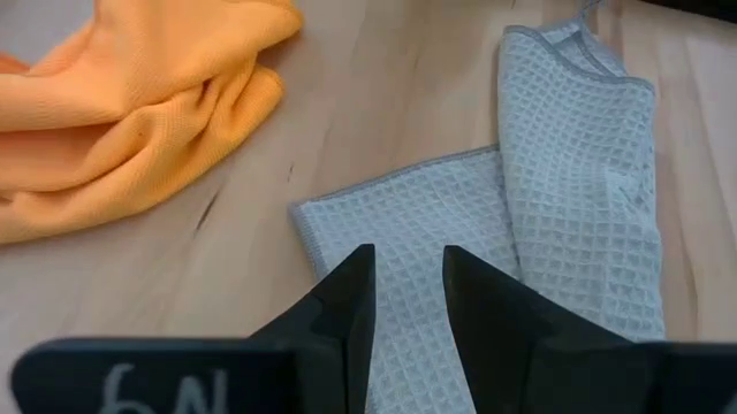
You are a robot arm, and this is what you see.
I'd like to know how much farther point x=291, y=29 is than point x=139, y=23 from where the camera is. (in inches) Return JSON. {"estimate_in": 1.8}
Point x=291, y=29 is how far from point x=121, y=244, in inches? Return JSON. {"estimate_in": 6.8}
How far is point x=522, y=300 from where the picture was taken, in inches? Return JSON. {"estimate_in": 2.9}
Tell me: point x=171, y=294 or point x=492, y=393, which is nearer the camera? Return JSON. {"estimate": "point x=492, y=393"}
